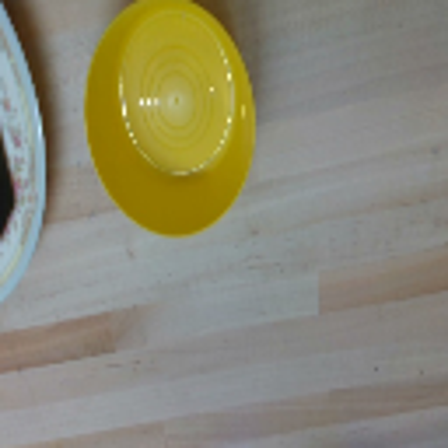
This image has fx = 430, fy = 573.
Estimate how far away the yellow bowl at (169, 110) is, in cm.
30.5
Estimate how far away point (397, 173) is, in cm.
33.4
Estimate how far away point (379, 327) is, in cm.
38.3
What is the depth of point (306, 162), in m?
0.33
